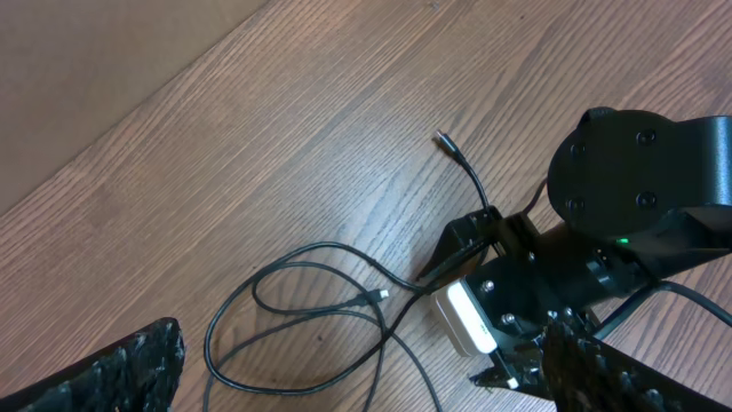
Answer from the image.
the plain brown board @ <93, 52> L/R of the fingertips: Left
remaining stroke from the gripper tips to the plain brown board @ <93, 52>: 11.5 in
